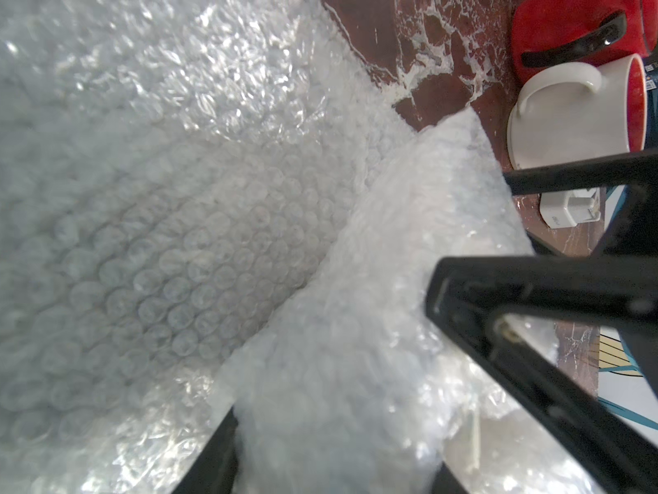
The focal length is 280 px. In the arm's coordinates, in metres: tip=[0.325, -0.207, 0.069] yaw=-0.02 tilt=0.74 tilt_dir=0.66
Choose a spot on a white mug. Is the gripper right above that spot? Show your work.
White mug: pixel (578, 114)
Spot straight below the gripper: (256, 353)
Gap right in the image ≈ 0.257 m
Gap up in the image ≈ 0.147 m
Image right, in the arm's axes = (cos(yaw), sin(yaw)) = (cos(-0.02), sin(-0.02)) = (1.000, -0.020)
Image up, in the arm's axes = (-sin(yaw), cos(yaw)) = (0.020, 1.000)
Move = gap right × image right + gap up × image up = 0.257 × (1.000, -0.020) + 0.147 × (0.020, 1.000) = (0.260, 0.142) m
New position = tip + move = (0.325, -0.207) + (0.260, 0.142) = (0.585, -0.065) m
Length of the move = √(0.260² + 0.142²) = 0.296 m
Lined up (within 0.02 m)? 0.296 ≥ 0.02, so no
